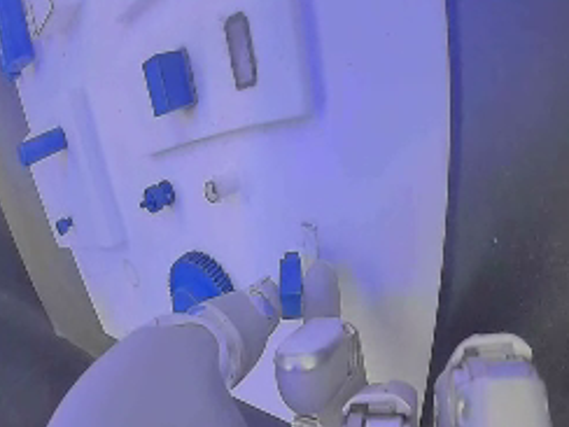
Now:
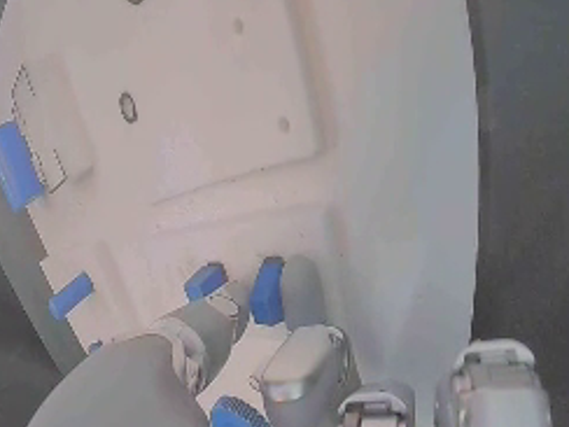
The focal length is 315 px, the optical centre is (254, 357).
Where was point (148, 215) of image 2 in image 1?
[123, 38]
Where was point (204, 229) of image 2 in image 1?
[171, 22]
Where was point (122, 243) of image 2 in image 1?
[98, 84]
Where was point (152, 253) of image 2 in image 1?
[123, 77]
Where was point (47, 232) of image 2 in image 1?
[33, 107]
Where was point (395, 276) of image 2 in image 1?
[362, 23]
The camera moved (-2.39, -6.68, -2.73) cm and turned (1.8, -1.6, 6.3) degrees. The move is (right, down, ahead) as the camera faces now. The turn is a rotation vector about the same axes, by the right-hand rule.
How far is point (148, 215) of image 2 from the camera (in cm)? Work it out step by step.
Match in image 1: (123, 38)
Lens distortion: too large to triangulate
Depth by eye: about 17.1 cm
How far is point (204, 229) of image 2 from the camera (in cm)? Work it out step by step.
Match in image 1: (171, 22)
Lens distortion: too large to triangulate
Depth by eye: about 14.4 cm
